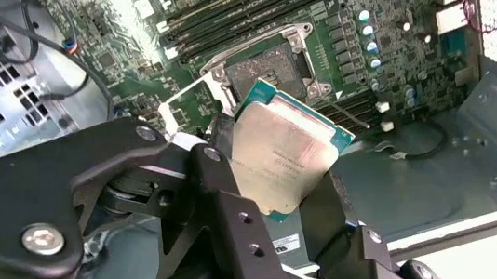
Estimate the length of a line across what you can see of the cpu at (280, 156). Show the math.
Real span ~ 4.1 cm
Opposite edges: (233, 126), (318, 180)
Apparent span = sqrt((318 - 233)**2 + (180 - 126)**2) = 101 px
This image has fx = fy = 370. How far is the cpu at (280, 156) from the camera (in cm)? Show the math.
Depth = focal length * real span / apparent span = 370 * 4.1 / 101 = 15.0 cm
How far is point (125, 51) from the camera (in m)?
0.319
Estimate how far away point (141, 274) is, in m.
0.335
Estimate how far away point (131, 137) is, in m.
0.100
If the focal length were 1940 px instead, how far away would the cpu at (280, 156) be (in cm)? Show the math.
Depth = focal length * real span / apparent span = 1940 * 4.1 / 101 = 78.8 cm
